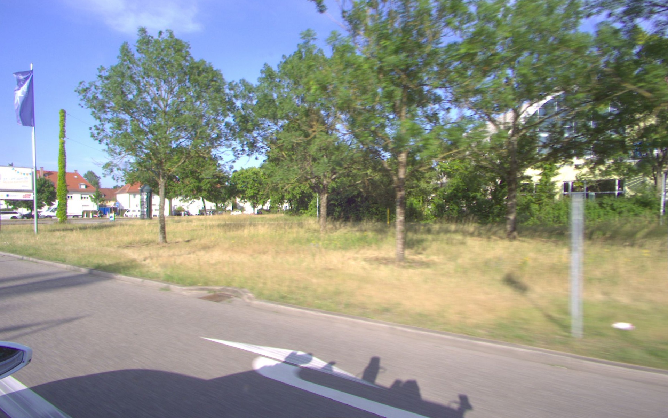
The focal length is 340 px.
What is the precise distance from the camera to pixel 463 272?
8271 millimetres

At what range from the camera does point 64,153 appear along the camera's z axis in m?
36.6

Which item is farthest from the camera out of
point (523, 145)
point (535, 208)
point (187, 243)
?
point (535, 208)

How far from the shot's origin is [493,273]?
8.32 meters

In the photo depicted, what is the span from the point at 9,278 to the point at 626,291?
1331 cm

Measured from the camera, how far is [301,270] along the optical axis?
8.44 m

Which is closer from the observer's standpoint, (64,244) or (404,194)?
(404,194)

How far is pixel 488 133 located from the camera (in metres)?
8.58

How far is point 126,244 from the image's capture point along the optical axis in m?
16.3

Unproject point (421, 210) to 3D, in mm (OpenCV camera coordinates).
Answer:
(7786, -410, 30584)

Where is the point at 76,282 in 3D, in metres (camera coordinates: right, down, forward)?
(-5.82, 1.45, 7.71)

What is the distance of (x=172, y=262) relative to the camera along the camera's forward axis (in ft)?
33.0

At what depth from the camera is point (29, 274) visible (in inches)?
342

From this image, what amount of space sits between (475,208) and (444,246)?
1679cm

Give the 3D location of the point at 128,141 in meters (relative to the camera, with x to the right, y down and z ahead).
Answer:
(-8.51, -2.95, 14.13)

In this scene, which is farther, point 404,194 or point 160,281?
point 404,194

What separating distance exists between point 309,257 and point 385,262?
2386 millimetres

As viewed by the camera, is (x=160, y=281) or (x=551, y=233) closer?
(x=160, y=281)

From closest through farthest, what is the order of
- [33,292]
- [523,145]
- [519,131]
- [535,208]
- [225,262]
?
[33,292]
[225,262]
[519,131]
[523,145]
[535,208]

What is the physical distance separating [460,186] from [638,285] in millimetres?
21205

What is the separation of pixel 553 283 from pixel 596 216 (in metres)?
20.1

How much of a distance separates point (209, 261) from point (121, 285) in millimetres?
2622

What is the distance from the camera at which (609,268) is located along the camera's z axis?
799 cm
